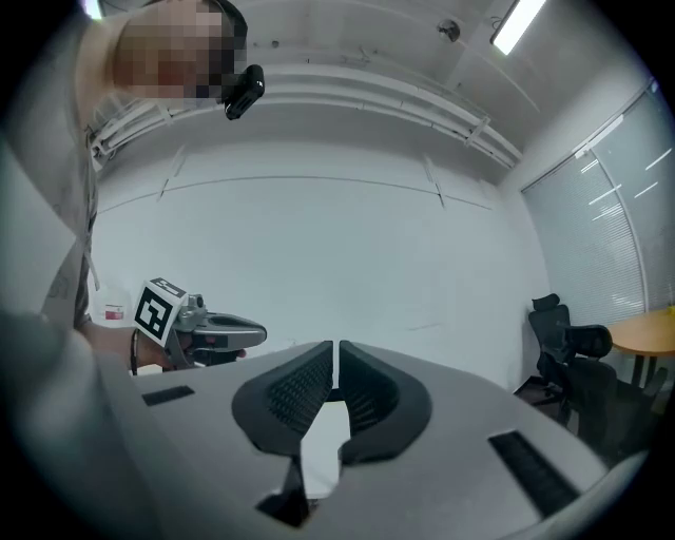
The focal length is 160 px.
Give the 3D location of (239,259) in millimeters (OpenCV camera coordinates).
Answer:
(-600, -40, 873)

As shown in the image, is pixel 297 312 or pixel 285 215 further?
pixel 285 215

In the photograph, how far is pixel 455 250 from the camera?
44.27 inches

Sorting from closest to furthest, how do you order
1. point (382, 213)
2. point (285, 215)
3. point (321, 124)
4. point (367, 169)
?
1. point (285, 215)
2. point (382, 213)
3. point (367, 169)
4. point (321, 124)

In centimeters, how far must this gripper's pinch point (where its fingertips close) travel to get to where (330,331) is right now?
80.9

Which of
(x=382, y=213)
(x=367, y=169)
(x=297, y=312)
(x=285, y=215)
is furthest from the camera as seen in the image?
(x=367, y=169)

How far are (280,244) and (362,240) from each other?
0.517m

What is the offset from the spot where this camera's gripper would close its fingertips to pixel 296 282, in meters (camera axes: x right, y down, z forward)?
(-0.236, 0.036, 0.787)

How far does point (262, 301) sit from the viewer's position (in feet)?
2.751

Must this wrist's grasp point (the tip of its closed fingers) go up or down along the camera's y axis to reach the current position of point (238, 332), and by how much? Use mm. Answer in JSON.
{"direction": "down", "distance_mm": 41}

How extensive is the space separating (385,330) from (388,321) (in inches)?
2.37

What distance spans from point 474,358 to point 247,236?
187.1 cm

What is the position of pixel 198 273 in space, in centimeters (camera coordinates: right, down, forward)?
(-88.1, 4.5, 81.1)

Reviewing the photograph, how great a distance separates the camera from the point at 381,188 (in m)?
1.157

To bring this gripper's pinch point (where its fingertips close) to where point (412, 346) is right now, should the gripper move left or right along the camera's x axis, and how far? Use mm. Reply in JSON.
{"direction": "right", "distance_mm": 471}

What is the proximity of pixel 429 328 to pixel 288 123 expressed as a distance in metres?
2.229

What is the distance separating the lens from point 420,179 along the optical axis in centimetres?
128.1

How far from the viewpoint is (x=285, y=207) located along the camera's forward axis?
1001 mm

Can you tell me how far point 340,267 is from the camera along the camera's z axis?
951 mm

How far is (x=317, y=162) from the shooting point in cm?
115.5

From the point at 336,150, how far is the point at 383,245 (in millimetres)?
970

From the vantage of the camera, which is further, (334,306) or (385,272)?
(385,272)

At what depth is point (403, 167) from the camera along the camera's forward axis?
1305mm

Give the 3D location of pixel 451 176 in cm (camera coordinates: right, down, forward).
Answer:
(124.0, -99.2, 140.5)

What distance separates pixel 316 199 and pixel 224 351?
3.418 feet

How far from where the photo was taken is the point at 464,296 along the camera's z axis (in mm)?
1036
